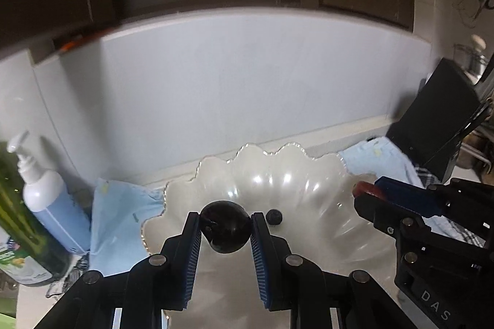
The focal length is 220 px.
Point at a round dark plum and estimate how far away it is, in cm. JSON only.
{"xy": [226, 230], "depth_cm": 10.8}
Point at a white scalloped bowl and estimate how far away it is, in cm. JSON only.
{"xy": [304, 177], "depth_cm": 29.5}
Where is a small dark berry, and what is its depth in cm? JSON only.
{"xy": [273, 216], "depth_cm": 27.2}
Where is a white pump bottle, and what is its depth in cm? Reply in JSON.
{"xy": [46, 195], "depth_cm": 18.9}
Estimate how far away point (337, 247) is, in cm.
23.2
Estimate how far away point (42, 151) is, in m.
0.220
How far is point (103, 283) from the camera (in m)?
0.064
